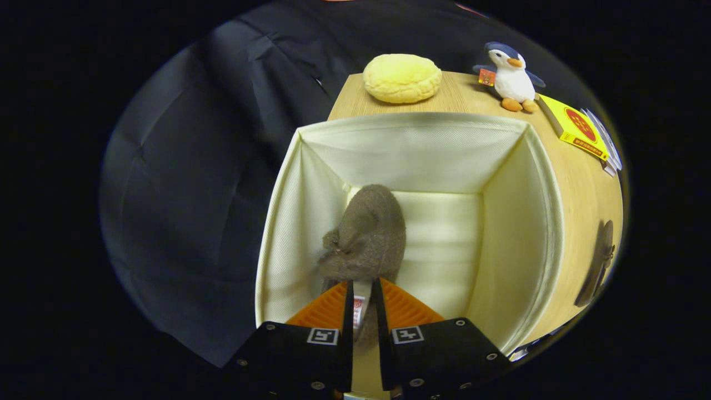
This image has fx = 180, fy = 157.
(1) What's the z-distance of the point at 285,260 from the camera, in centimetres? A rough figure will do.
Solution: Close to 15 centimetres.
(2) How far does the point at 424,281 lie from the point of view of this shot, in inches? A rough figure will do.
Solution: That's 9 inches.
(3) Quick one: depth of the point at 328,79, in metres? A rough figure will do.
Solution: That's 0.62 metres.
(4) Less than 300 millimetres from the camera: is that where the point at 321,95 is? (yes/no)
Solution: No
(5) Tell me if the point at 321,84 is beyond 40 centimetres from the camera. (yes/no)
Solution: Yes
